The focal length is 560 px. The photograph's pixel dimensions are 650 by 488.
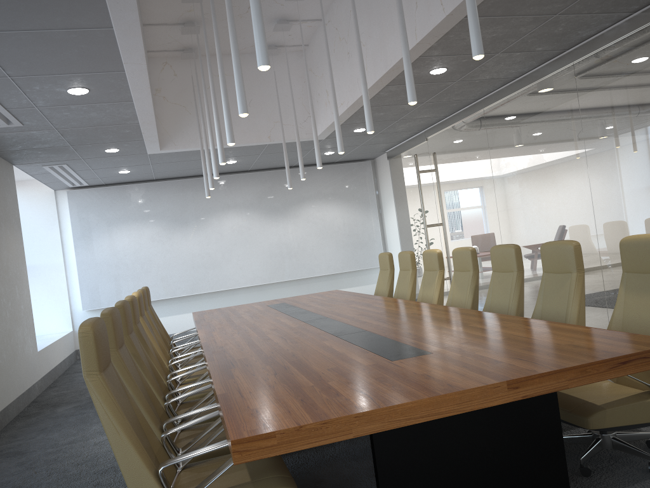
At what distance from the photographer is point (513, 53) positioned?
6422 mm

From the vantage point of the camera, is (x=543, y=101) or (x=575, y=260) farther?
(x=543, y=101)

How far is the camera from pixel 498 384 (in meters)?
2.56

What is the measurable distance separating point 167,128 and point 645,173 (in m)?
6.79

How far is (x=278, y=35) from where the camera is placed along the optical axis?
8824 mm

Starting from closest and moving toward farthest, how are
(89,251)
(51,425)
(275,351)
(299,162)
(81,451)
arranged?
(275,351) < (81,451) < (51,425) < (299,162) < (89,251)

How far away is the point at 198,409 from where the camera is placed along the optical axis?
139 inches

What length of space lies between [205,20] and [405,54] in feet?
14.9

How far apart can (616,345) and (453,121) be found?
6.95m

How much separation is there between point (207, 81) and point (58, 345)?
5.36 meters

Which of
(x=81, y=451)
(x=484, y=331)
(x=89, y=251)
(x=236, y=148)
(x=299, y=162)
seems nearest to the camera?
(x=484, y=331)

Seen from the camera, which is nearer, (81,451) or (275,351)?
(275,351)

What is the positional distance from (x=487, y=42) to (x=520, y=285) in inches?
103

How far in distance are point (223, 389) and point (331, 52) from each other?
6329 millimetres

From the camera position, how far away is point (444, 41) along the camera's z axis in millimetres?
5690

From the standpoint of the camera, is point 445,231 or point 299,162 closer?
point 299,162

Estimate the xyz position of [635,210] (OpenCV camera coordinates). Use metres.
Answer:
(3.30, -0.36, 5.98)

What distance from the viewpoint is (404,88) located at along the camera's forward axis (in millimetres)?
7296

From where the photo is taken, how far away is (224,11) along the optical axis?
7.73 m

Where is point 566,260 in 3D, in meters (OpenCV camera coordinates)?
(1.91, 0.13, 4.45)

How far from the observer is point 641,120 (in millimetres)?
5756

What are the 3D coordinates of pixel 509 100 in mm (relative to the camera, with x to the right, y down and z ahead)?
(2574, -1998, 7859)

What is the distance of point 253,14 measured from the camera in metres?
3.08
